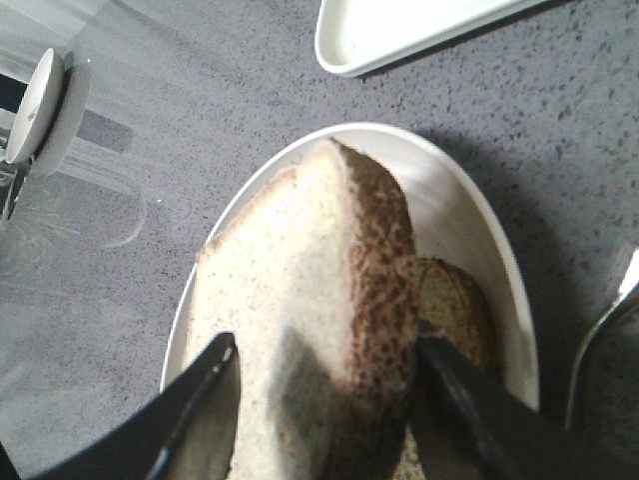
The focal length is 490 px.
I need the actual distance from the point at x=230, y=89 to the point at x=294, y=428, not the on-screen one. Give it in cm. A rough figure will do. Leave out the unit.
29
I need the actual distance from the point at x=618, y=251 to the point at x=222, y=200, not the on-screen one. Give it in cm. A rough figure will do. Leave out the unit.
23
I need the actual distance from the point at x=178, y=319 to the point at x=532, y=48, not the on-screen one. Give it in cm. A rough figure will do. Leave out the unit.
21
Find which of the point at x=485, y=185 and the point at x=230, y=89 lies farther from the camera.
point at x=230, y=89
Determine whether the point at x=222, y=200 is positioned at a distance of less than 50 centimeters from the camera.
Yes
